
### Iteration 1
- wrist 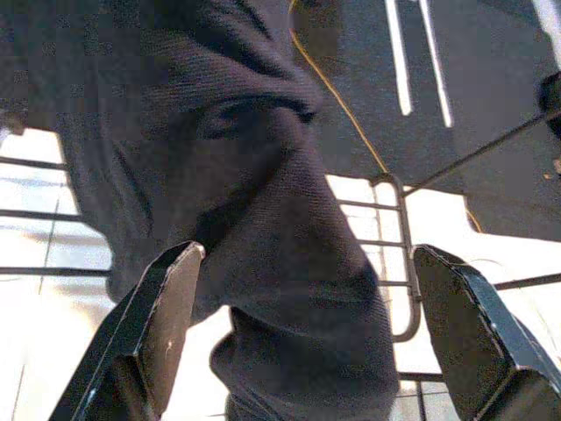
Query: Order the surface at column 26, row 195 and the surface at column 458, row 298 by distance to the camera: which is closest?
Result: the surface at column 458, row 298
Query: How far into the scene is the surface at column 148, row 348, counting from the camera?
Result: about 6.9 cm
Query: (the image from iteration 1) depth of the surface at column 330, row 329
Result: about 11.9 cm

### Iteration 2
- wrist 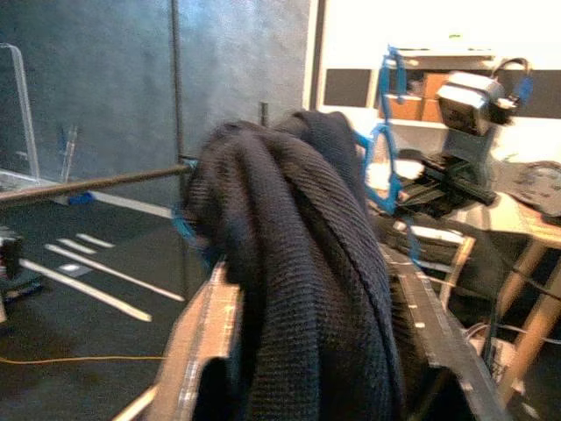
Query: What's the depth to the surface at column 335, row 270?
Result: about 7.2 cm
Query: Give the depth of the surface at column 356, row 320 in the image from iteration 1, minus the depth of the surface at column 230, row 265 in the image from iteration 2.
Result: 4.1 cm
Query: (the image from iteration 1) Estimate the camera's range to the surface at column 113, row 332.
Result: about 6.8 cm
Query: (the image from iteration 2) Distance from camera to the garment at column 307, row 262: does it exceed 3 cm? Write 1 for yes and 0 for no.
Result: 1
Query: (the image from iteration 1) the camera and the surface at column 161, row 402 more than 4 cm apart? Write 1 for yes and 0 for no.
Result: 1
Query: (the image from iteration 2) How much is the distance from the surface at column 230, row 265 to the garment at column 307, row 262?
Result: about 1.7 cm
